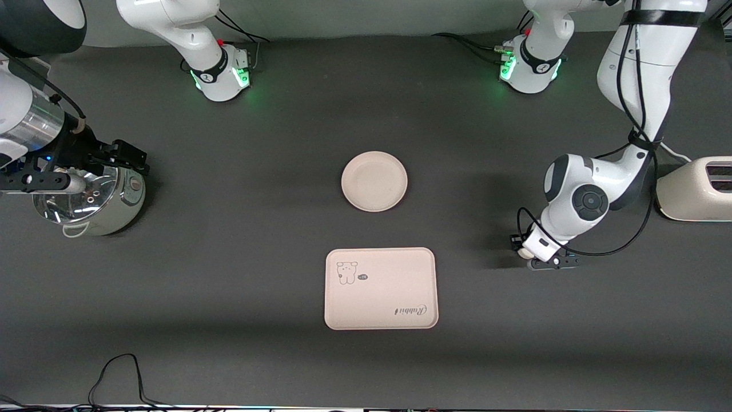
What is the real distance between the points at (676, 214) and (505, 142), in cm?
49.5
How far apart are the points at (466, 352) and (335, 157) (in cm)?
67.4
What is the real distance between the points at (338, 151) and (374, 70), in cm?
32.3
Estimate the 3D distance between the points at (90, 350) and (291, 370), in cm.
55.4
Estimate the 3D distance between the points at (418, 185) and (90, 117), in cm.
113.6
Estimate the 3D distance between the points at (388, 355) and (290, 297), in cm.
30.5
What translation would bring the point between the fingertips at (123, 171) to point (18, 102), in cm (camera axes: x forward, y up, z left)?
-23.2, 6.4, -2.2
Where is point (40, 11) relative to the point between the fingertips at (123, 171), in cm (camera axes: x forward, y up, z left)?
-27.3, 15.4, -8.5
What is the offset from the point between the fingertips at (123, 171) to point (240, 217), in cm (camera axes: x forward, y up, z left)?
42.9, -9.8, -7.2
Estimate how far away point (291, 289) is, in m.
1.038
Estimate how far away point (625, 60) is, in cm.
62.0
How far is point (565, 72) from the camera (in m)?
1.241
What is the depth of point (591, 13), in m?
1.250
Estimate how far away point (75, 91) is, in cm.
131.9
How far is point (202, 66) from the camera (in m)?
1.121
